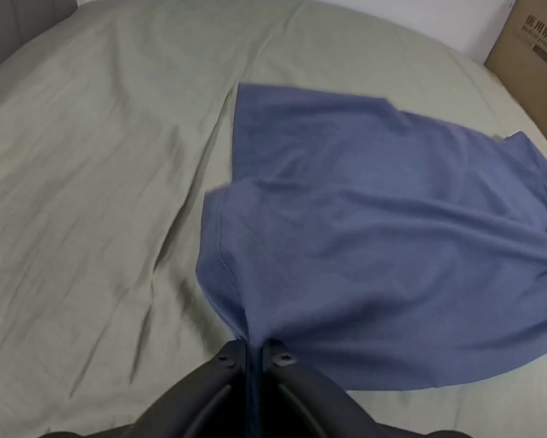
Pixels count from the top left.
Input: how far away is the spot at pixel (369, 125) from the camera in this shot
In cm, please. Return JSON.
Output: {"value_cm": 28.6}
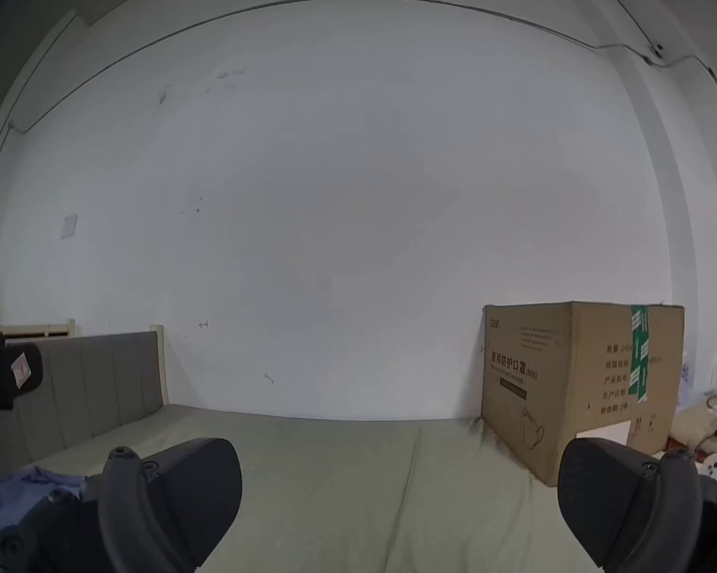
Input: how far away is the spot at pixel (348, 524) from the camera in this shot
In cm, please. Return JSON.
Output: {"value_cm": 46.0}
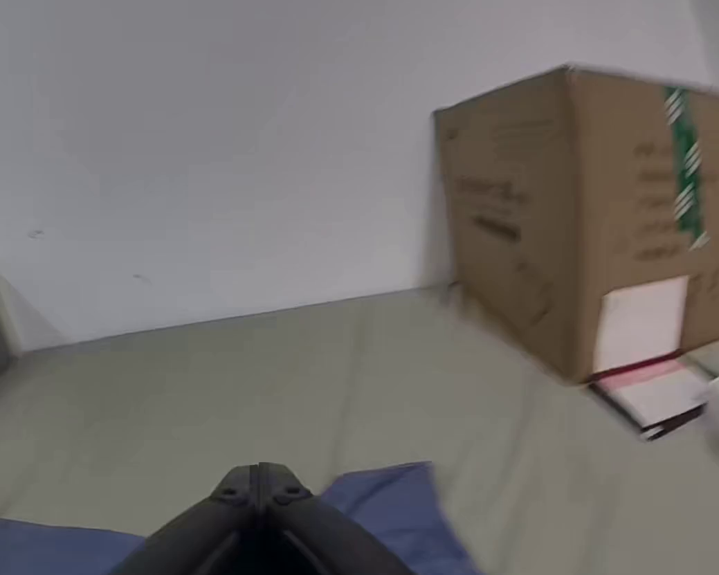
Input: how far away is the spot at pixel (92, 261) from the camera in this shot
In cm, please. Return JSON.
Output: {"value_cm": 99.0}
